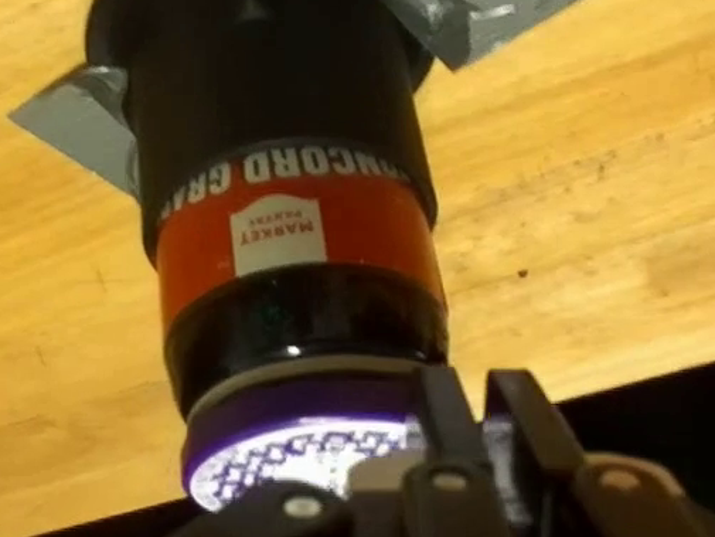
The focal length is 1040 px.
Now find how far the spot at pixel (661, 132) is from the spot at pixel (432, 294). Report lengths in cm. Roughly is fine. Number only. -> 17
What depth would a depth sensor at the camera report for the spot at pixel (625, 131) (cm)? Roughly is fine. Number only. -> 39
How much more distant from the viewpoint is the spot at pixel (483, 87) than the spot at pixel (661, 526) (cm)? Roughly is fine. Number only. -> 23
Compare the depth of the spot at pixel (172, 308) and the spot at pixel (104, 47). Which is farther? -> spot at pixel (104, 47)
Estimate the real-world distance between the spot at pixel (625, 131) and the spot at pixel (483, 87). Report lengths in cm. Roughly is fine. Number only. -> 7
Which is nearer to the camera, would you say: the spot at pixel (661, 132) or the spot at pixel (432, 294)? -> spot at pixel (432, 294)
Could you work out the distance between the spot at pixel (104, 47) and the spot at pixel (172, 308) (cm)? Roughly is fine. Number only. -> 10
